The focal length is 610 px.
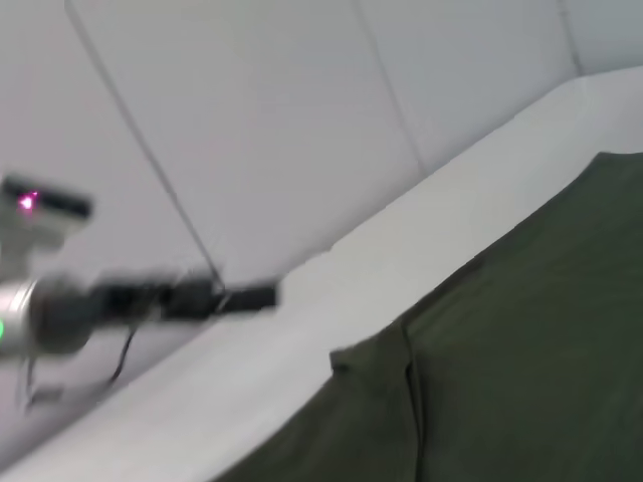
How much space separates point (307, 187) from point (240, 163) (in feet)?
0.361

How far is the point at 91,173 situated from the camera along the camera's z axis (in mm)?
757

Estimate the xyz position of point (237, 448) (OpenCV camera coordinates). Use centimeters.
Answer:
(-7.9, 18.2, 54.1)

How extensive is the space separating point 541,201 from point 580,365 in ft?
1.019

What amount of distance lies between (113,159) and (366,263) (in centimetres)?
34.4

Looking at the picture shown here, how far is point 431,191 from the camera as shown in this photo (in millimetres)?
913

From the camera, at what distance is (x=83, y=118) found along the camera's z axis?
29.23 inches

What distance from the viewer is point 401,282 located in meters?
0.682

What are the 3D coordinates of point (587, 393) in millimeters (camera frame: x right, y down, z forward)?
(169, 98, 400)

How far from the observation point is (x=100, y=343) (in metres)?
0.793

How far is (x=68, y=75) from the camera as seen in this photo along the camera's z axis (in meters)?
0.729

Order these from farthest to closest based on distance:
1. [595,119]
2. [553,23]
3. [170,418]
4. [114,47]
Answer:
[553,23]
[595,119]
[114,47]
[170,418]

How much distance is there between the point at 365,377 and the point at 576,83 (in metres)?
0.779

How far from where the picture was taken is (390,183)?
96.5 centimetres

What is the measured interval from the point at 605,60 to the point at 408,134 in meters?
0.372

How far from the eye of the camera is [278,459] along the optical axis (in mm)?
485

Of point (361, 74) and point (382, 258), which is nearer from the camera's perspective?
point (382, 258)

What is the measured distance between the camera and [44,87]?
2.355ft

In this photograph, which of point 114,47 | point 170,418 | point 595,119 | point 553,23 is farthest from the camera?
point 553,23

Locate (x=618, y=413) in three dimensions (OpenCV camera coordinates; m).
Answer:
(0.177, 0.104, 0.374)

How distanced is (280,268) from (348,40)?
0.346 meters

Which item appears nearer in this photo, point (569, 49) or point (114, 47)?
point (114, 47)
